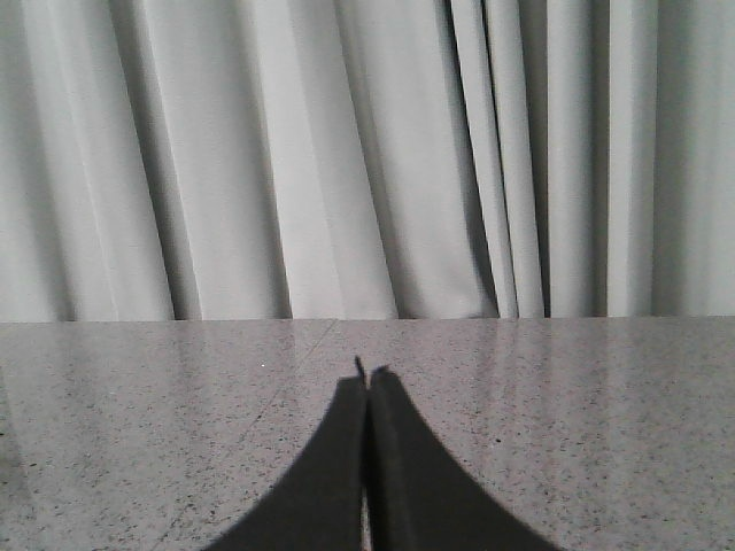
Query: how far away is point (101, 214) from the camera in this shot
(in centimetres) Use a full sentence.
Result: Point (101, 214) is at a depth of 69cm.
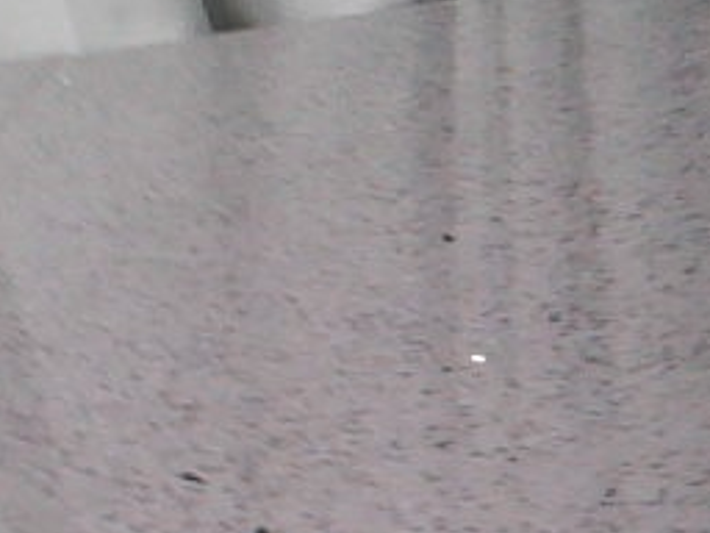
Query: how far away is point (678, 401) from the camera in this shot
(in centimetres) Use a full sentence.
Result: Point (678, 401) is at a depth of 29cm.
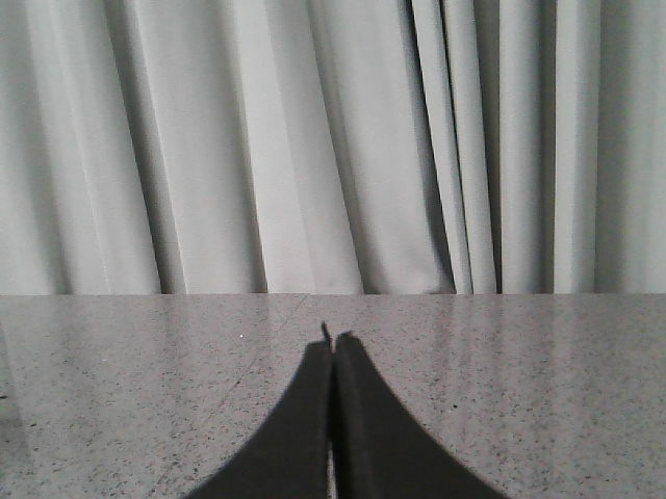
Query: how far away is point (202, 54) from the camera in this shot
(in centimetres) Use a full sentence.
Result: Point (202, 54) is at a depth of 65cm.
